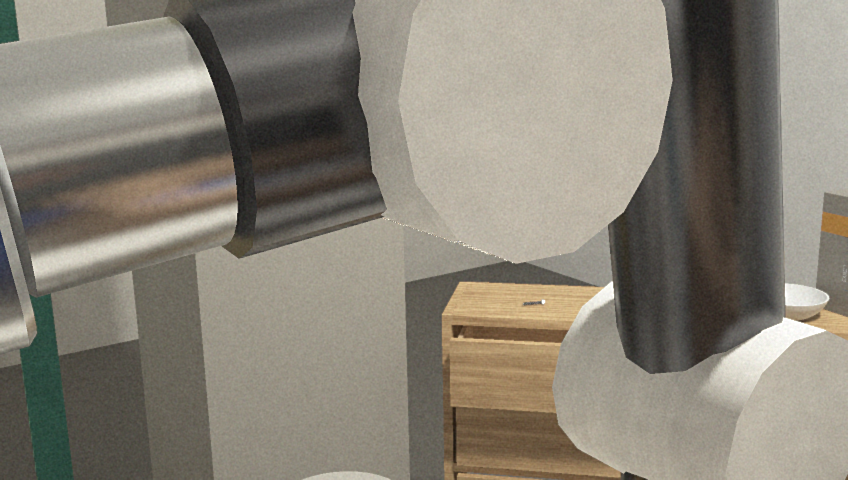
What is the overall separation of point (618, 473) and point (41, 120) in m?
1.548

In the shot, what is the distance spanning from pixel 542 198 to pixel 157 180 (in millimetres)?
93

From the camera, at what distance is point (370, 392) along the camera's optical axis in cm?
163.0

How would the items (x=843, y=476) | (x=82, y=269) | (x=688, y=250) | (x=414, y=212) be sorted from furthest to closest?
(x=843, y=476) > (x=688, y=250) > (x=414, y=212) > (x=82, y=269)

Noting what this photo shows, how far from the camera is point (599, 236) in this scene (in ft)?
13.491

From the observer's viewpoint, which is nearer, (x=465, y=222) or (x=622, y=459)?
(x=465, y=222)

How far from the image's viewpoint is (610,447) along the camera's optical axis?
1.294 feet

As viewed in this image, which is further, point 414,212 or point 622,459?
point 622,459

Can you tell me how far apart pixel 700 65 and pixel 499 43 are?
0.421ft

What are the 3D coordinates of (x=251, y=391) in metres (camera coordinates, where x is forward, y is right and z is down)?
(1.525, -0.280, 0.246)

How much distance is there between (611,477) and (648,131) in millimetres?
1481

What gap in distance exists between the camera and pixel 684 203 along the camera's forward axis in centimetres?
33.9

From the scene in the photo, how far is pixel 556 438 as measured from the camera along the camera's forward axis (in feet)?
5.345

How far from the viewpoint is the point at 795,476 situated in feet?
1.198

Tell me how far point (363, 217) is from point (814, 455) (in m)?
0.229

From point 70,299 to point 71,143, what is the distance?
348.9cm

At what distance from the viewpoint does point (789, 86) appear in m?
3.216

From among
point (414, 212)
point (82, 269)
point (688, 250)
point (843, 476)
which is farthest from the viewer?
point (843, 476)

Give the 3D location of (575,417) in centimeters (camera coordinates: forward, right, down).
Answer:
(40.8, 6.6, 7.7)

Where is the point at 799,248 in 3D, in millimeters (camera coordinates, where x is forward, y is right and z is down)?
(3281, 1312, 30)

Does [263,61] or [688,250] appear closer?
[263,61]

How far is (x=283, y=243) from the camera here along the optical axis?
242 millimetres

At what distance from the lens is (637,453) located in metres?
0.380
